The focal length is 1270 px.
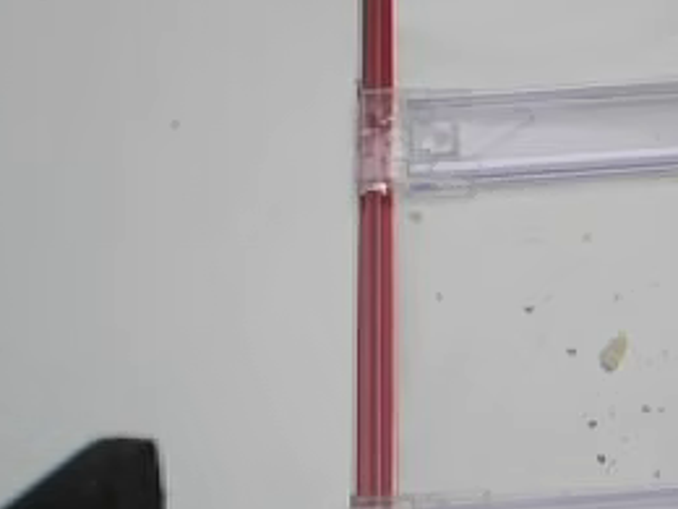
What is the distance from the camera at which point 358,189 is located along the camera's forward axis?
40.3cm

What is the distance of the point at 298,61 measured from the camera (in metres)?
0.435

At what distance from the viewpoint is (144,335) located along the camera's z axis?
38.6cm

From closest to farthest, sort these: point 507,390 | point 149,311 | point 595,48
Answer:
point 507,390 → point 149,311 → point 595,48

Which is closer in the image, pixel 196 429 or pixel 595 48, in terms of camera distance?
pixel 196 429

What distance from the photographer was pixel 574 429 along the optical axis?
35.0 centimetres

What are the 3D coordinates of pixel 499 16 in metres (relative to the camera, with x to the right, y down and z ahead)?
(0.055, -0.081, 0.433)

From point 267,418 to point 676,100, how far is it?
0.541 feet

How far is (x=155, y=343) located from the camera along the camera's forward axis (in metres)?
0.385

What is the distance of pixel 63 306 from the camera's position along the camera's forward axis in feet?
1.299

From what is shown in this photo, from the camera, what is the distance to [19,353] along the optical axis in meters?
0.389

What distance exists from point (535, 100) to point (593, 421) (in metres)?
0.115

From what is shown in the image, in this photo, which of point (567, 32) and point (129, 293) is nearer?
point (129, 293)

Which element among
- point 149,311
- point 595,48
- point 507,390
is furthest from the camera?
point 595,48

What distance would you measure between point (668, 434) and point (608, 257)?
0.195 feet

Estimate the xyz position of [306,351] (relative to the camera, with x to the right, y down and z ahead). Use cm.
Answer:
(-0.9, 2.8, 37.6)

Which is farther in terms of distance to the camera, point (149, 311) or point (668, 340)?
point (149, 311)

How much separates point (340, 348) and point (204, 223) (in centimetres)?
6.3

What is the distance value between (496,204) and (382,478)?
0.310 ft

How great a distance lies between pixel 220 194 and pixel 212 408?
0.074m

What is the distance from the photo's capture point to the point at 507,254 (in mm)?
382

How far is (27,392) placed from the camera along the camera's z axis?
15.05 inches

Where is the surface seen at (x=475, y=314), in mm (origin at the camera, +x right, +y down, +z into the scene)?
(40, 18, 373)
